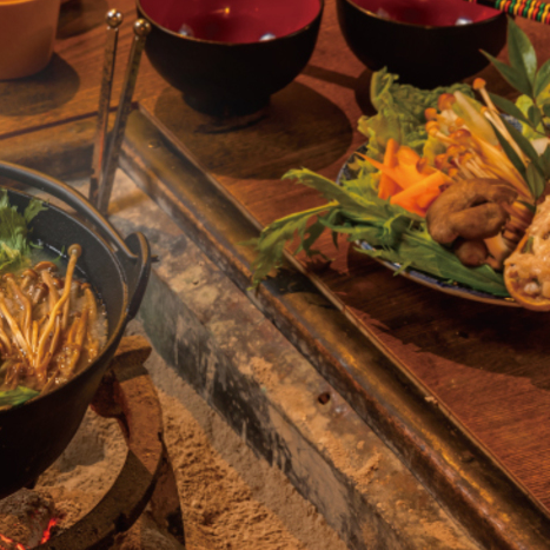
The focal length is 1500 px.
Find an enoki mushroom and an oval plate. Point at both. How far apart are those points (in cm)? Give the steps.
Enoki mushroom: pixel (45, 323), depth ≈ 78.2 cm
Oval plate: pixel (428, 277), depth ≈ 84.7 cm
Gap across the image ≈ 21.5 cm
Depth gap = 84.7 - 78.2 = 6.5 cm
Straight-line distance = sqrt(gap across the image^2 + depth gap^2) = sqrt(21.5^2 + 6.5^2) = 22.5 cm
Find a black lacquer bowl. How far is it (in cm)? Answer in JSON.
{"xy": [230, 31], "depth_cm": 104.9}
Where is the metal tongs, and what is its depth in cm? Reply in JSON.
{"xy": [119, 127], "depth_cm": 94.0}
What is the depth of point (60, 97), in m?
1.030
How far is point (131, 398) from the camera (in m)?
0.853
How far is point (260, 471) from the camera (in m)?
0.922
